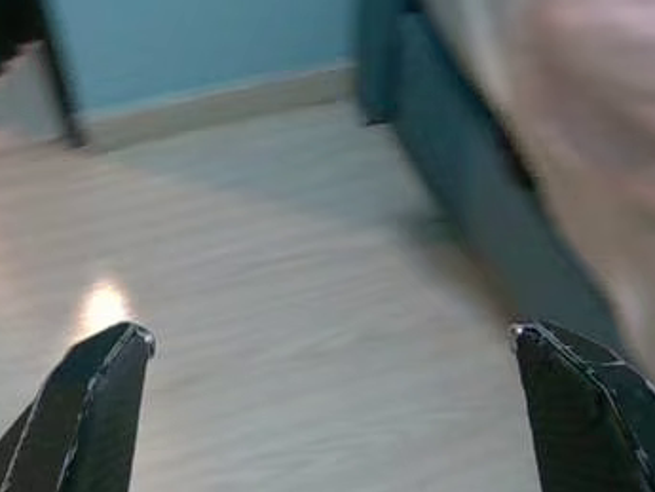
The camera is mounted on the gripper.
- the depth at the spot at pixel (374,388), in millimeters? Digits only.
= 890
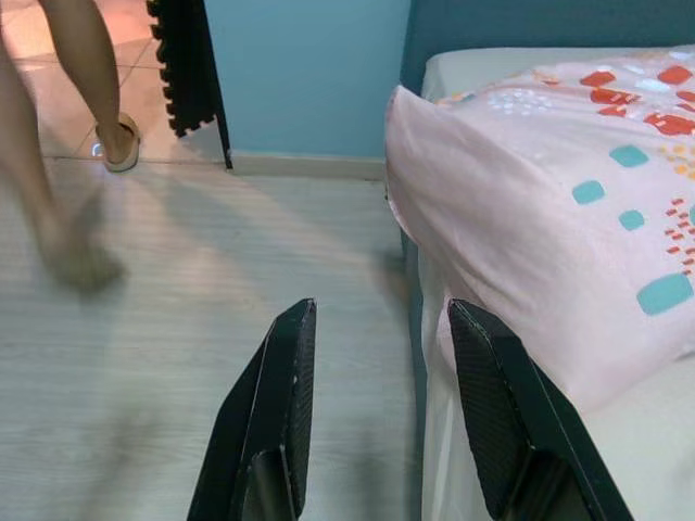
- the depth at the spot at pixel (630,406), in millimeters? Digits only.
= 357
